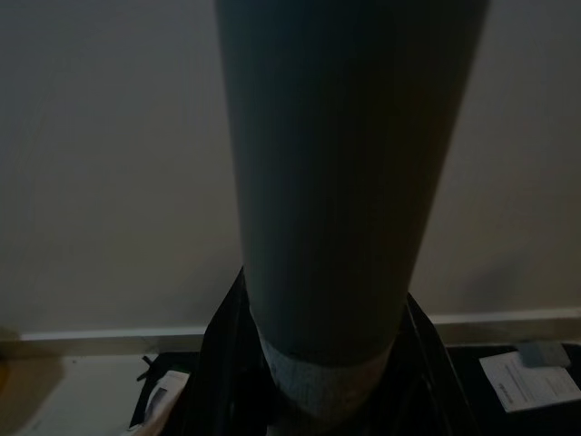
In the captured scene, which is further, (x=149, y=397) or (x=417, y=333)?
(x=149, y=397)

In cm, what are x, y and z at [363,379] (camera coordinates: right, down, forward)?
(1.2, 2.8, 6.3)

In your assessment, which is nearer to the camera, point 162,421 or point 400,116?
point 400,116

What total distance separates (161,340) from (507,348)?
74.2cm

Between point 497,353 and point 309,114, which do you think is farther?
point 497,353

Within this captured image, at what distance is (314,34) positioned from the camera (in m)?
0.04

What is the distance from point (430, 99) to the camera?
0.05 metres

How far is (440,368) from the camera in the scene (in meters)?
0.06

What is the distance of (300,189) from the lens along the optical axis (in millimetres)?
52

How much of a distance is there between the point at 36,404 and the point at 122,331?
0.899 ft

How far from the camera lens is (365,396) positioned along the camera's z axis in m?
0.07

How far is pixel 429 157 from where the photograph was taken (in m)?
0.05

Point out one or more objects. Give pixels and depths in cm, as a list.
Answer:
- grey broom handle (345, 182): 5.0 cm

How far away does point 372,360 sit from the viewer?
0.203 ft

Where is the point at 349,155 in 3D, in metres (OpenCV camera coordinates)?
(0.007, -0.008, 0.048)

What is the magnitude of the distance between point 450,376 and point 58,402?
3.523 ft

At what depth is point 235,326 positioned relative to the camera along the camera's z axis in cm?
6.6
